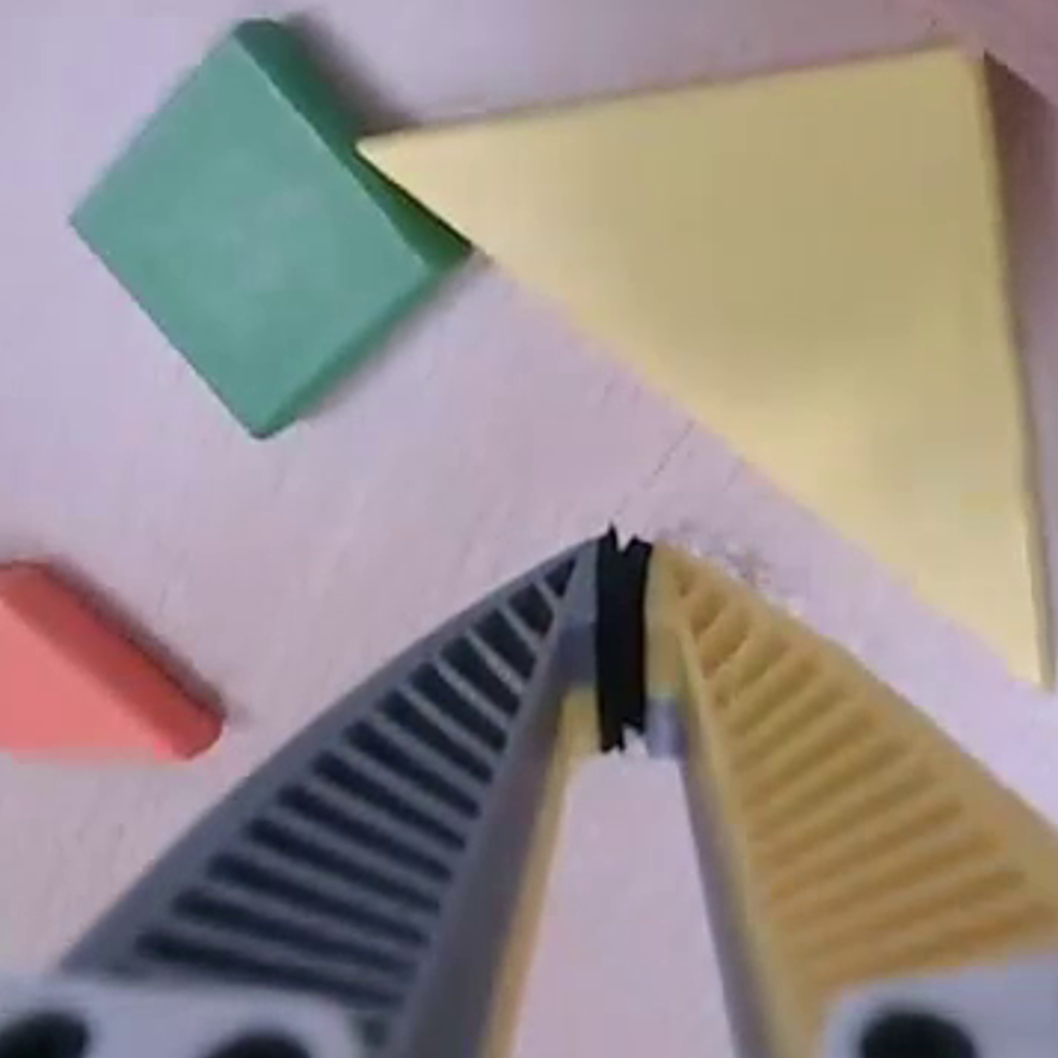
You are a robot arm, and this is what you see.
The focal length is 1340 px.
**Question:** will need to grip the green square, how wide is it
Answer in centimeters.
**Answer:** 3.7 centimetres

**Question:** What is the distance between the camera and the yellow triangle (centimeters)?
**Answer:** 14.8 centimetres

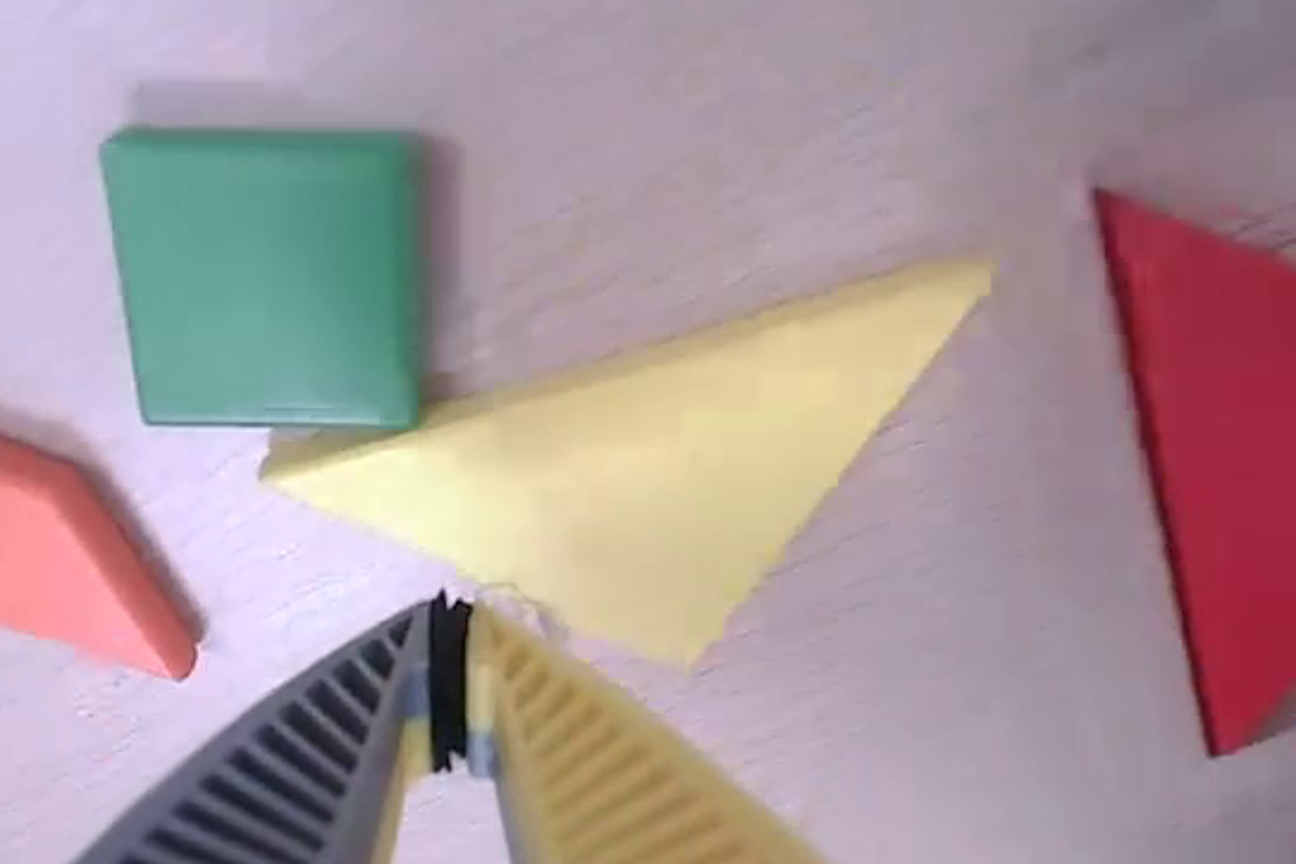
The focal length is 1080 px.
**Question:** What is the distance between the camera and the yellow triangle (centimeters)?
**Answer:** 14.5 centimetres

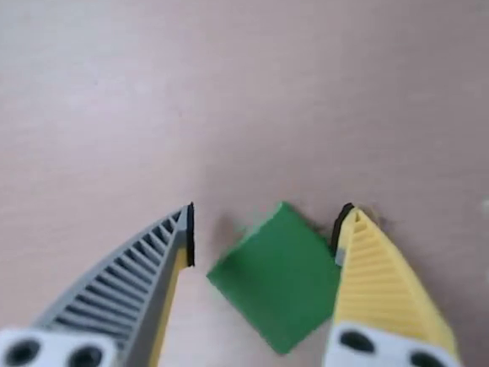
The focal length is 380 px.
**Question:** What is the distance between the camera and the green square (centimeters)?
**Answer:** 13.1 centimetres

